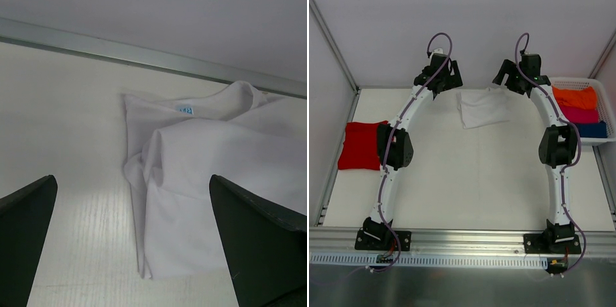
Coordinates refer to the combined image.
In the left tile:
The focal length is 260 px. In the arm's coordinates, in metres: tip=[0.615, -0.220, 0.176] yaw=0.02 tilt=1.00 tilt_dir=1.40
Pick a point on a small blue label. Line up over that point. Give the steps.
Small blue label: pixel (186, 109)
Spot straight below the gripper: (95, 176)
Gap right in the picture ≈ 0.114 m
Gap up in the picture ≈ 0.084 m
Picture right, in the arm's axes = (cos(yaw), sin(yaw)) = (cos(0.02), sin(0.02)) = (1.000, 0.020)
Picture up, in the arm's axes = (-sin(yaw), cos(yaw)) = (-0.020, 1.000)
Move = gap right · picture right + gap up · picture up = 0.114 · (1.000, 0.020) + 0.084 · (-0.020, 1.000) = (0.112, 0.086) m
Target = tip + move = (0.615, -0.220) + (0.112, 0.086) = (0.727, -0.134) m
Distance to move = √(0.112² + 0.086²) = 0.141 m
Lined up to begin with (within 0.02 m)? 0.141 ≥ 0.02, so no
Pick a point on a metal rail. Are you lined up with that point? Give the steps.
Metal rail: pixel (53, 39)
Spot straight below the gripper: (95, 176)
Gap right in the picture ≈ -0.050 m
Gap up in the picture ≈ 0.157 m
Picture right, in the arm's axes = (cos(yaw), sin(yaw)) = (cos(0.02), sin(0.02)) = (1.000, 0.020)
Picture up, in the arm's axes = (-sin(yaw), cos(yaw)) = (-0.020, 1.000)
Move = gap right · picture right + gap up · picture up = -0.050 · (1.000, 0.020) + 0.157 · (-0.020, 1.000) = (-0.053, 0.156) m
Target = tip + move = (0.615, -0.220) + (-0.053, 0.156) = (0.562, -0.064) m
Distance to move = √((-0.053)² + 0.156²) = 0.165 m
Lined up (within 0.02 m)? 0.165 ≥ 0.02, so no
